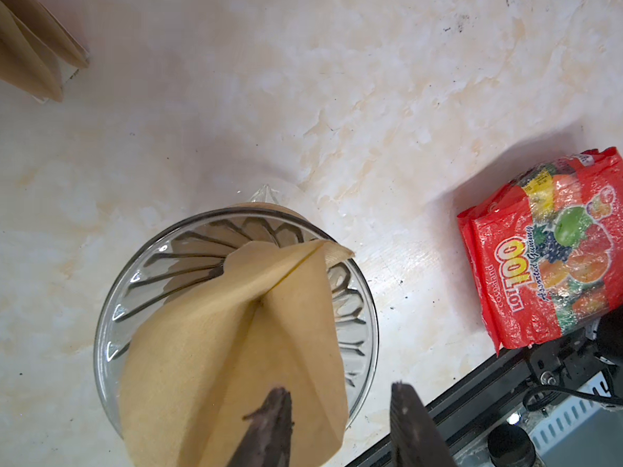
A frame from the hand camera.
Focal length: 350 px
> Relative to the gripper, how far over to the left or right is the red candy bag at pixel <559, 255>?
right: 209 millimeters
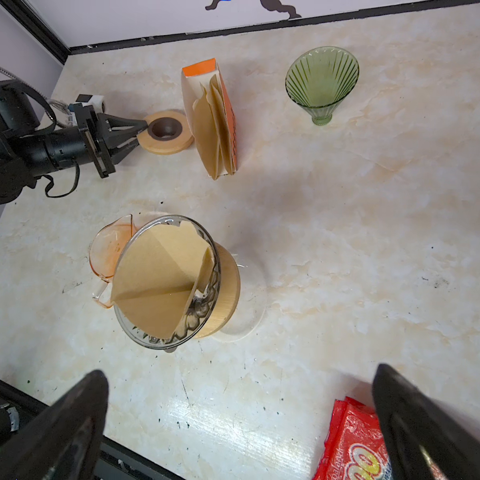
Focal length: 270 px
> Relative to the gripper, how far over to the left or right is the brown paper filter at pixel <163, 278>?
left: 75 millimeters
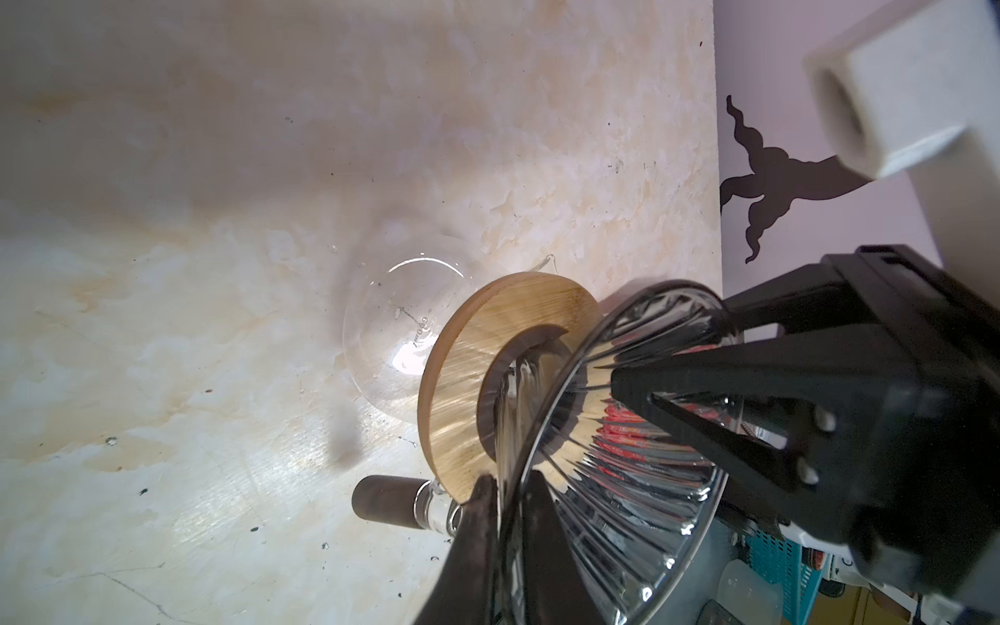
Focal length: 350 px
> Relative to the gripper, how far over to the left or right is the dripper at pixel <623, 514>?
right: 49 millimeters
